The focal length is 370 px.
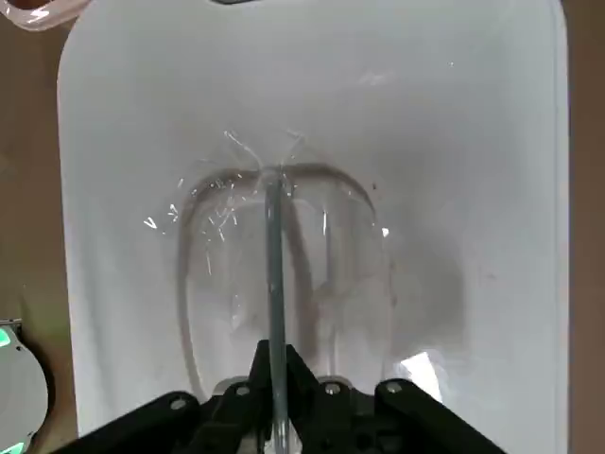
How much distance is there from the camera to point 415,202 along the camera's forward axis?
18.4 centimetres

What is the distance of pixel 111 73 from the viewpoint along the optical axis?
0.638 ft

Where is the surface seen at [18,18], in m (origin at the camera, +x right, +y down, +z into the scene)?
(-0.242, -0.178, 0.310)

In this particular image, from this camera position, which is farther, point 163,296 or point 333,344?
point 163,296

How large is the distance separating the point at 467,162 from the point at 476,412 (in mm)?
124

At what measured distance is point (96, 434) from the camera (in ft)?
0.293

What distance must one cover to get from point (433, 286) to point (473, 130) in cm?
7.9

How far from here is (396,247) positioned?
0.184 metres

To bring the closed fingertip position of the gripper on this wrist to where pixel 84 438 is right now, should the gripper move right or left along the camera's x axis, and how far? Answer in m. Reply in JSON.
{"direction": "left", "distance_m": 0.045}

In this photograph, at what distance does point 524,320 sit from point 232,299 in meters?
0.148

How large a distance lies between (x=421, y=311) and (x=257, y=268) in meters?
0.085

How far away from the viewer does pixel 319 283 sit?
184mm

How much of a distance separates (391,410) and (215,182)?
0.143 m

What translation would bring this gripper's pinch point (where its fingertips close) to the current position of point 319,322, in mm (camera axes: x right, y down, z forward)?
(16, -8, 28)

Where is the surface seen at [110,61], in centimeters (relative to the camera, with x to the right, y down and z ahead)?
(-10.3, -8.9, 19.3)

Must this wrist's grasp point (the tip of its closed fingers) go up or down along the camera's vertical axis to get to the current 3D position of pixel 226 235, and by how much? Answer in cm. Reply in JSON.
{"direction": "up", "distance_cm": 5.1}

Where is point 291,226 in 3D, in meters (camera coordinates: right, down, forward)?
(-0.006, -0.001, 0.185)

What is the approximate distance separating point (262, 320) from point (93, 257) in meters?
0.103

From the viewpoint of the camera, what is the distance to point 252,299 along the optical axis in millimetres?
188

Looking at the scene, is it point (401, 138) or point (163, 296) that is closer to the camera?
point (401, 138)

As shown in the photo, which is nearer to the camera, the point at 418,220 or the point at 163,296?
the point at 418,220

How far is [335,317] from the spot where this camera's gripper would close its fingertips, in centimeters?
3.8

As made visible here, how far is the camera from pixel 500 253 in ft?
0.591

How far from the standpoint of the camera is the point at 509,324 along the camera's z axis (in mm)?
181

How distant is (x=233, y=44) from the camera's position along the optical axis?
18.8cm
